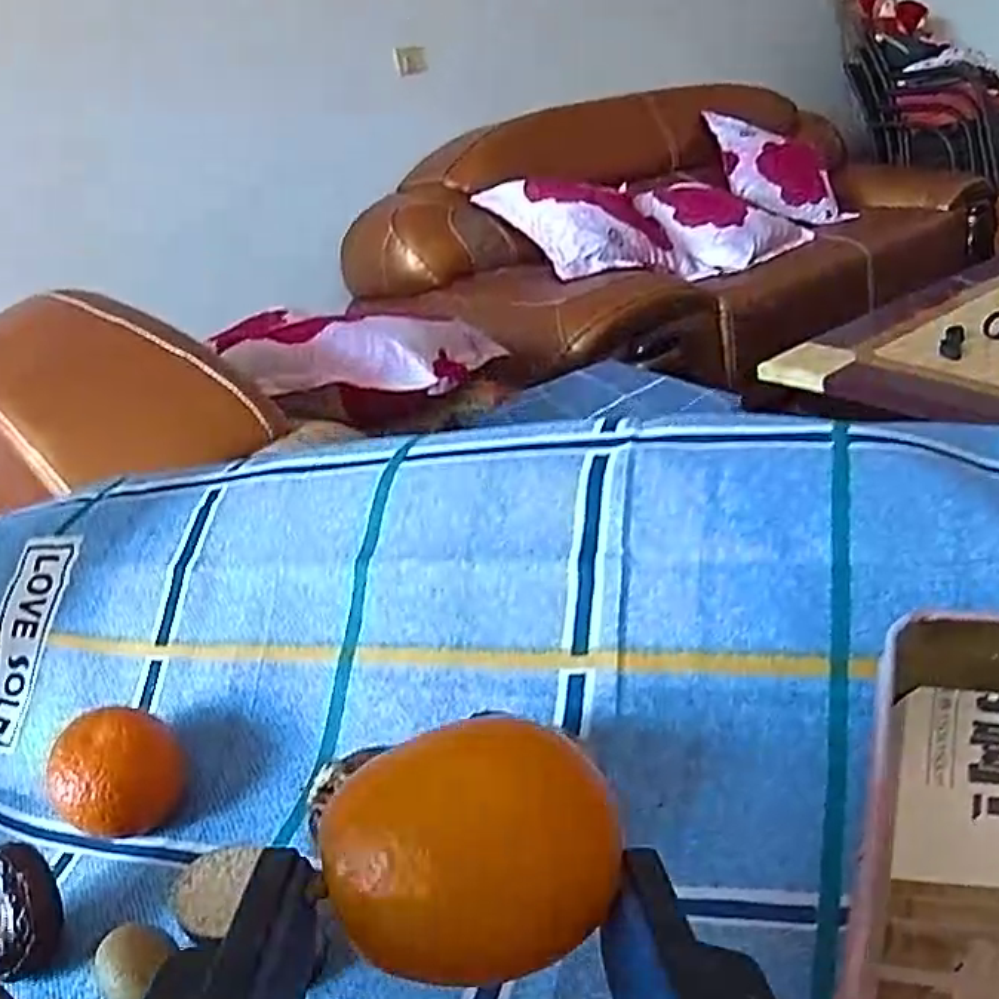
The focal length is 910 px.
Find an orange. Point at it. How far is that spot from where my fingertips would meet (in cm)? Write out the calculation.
Where the fingertips would meet: at (458, 887), depth ≈ 12.9 cm
Orange: at (469, 850), depth ≈ 10.2 cm
Forward = object depth - fingertip depth = 10.2 - 12.9 = -2.7 cm
Right of the fingertips ≈ 0.1 cm
Down from the fingertips ≈ -1.2 cm
Distance = √(forward² + right² + down²) = √((-2.7)² + 0.1² + (-1.2)²) = 3.0 cm
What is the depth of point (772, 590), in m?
0.258
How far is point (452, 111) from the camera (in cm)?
242.9
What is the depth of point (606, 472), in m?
0.292
